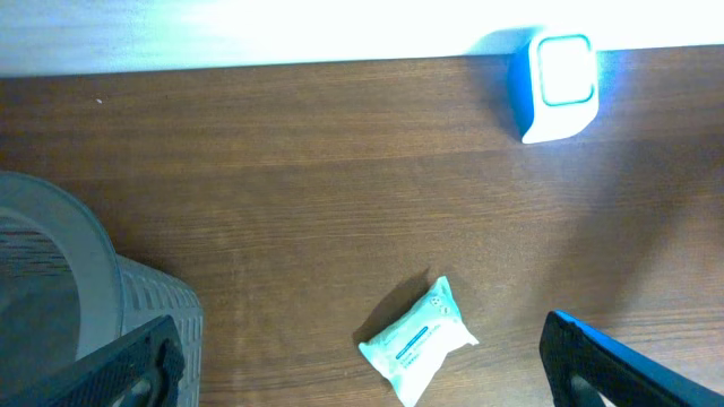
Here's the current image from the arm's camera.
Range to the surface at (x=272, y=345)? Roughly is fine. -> Close to 43 centimeters.
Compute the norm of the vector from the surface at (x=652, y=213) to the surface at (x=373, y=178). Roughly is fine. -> ~39 centimeters
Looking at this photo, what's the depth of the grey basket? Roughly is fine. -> Its depth is about 42 centimeters.
